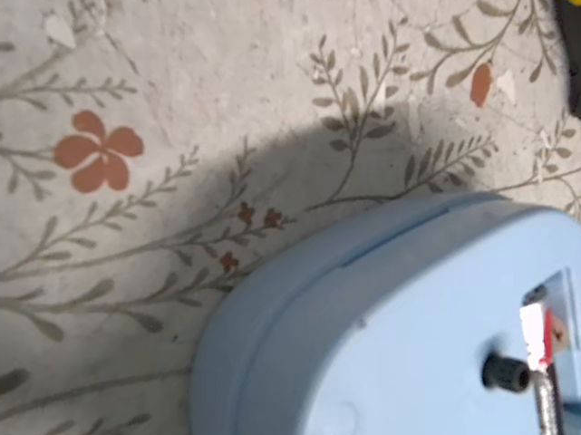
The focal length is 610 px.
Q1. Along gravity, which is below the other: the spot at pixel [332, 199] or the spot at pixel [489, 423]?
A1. the spot at pixel [332, 199]

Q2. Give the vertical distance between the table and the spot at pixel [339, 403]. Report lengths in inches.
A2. 1.5 inches

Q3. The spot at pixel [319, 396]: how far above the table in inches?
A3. 1.5 inches

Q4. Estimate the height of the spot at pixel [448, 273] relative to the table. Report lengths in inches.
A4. 1.5 inches

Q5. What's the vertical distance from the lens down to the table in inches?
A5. 4.2 inches

